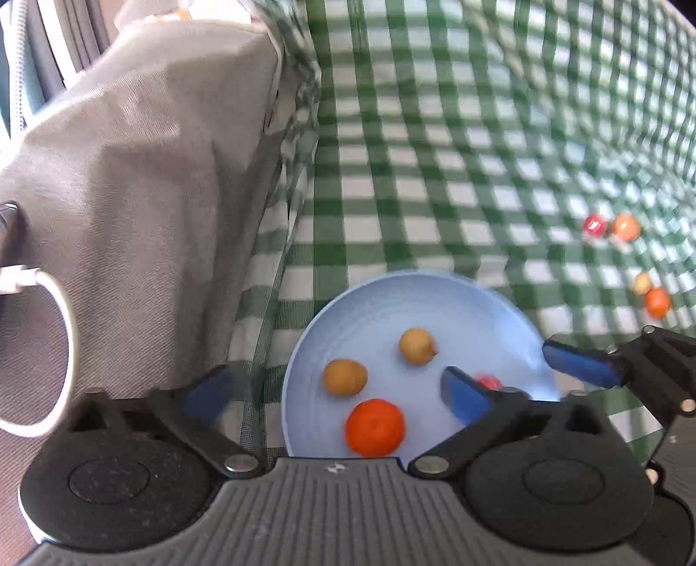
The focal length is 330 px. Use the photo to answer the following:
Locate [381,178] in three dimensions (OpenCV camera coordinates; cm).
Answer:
(4.6, -12.1, 33.4)

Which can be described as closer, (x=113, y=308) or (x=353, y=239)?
(x=113, y=308)

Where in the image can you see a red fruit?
(488, 382)

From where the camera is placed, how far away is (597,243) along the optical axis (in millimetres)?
305

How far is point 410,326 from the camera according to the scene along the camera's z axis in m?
0.233

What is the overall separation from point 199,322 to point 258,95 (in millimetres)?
230

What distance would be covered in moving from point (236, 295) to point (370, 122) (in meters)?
0.306

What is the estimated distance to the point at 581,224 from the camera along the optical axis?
12.56 inches

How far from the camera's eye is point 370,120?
0.394 metres

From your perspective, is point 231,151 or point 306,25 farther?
point 306,25

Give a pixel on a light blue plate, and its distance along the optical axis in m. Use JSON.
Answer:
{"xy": [479, 314], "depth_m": 0.234}

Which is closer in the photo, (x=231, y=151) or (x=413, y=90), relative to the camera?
(x=231, y=151)

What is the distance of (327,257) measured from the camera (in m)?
0.277

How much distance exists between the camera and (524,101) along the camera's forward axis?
14.39 inches

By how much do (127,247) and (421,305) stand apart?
200 millimetres

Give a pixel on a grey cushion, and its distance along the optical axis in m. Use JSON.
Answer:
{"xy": [131, 196], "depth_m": 0.138}

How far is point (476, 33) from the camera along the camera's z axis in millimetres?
324

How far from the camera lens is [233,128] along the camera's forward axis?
23.2cm

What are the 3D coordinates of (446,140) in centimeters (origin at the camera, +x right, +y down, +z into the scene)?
(14.4, -19.8, 38.2)

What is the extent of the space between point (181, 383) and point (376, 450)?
0.116 metres
